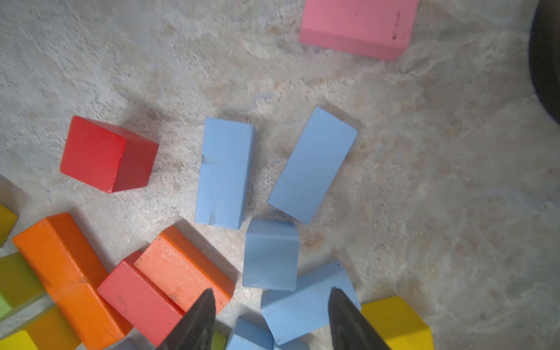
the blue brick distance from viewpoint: 129 millimetres
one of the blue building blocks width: 30 millimetres
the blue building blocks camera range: 122 millimetres
